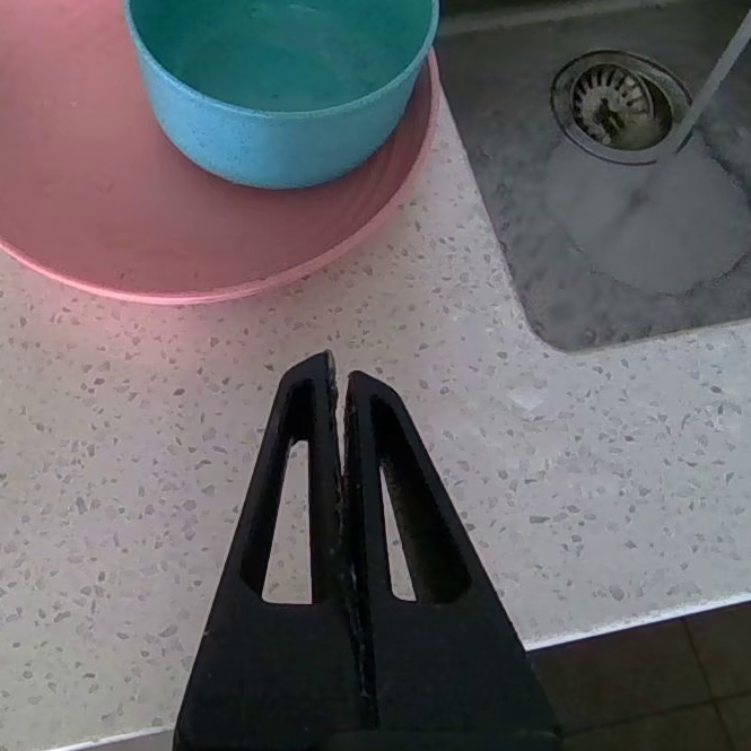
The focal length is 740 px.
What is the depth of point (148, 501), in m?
0.263
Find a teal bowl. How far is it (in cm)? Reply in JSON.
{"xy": [277, 75], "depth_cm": 31.0}
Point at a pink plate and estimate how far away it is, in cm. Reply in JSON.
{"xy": [71, 182], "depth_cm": 29.6}
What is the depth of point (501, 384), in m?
0.280
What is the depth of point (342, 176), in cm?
29.0
